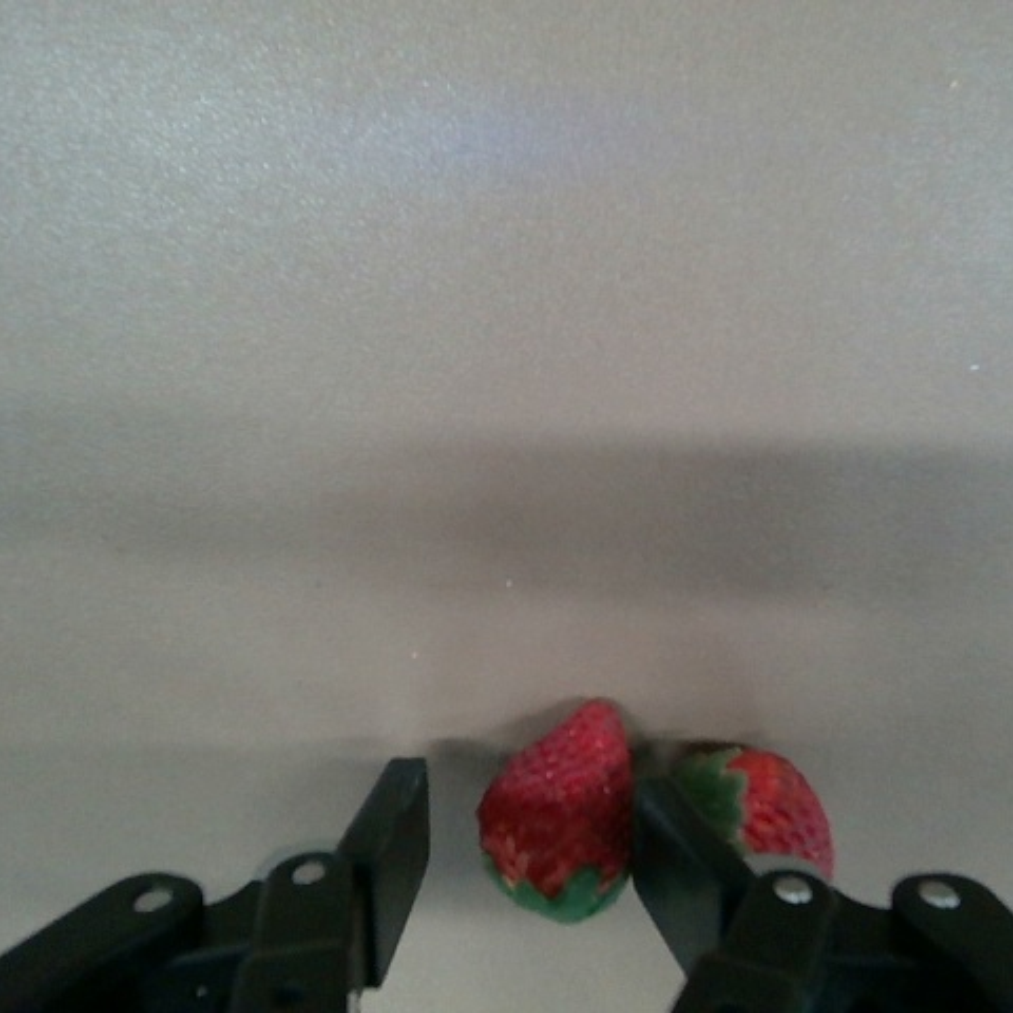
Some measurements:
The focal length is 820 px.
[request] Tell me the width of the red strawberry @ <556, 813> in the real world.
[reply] 0.028 m
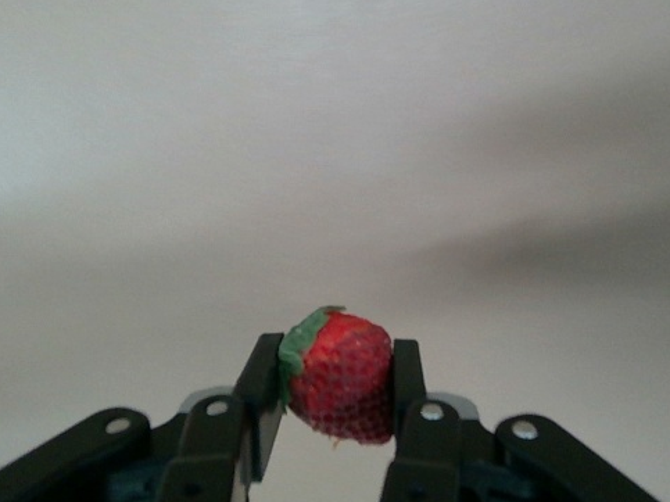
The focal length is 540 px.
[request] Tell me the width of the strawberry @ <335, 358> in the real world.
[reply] 0.029 m
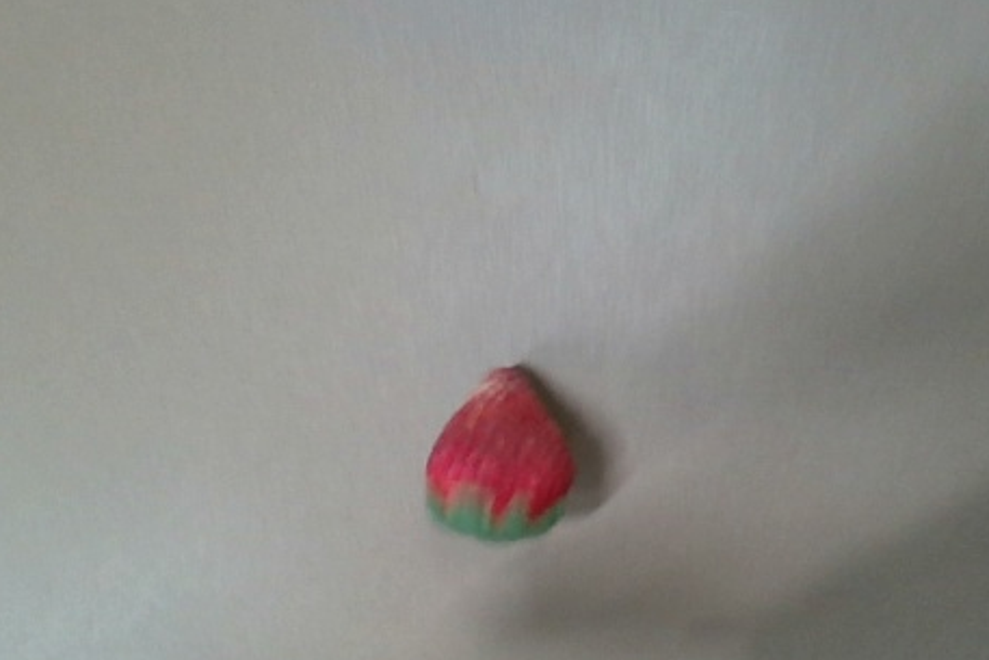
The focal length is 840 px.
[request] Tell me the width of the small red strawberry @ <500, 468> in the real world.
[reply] 0.030 m
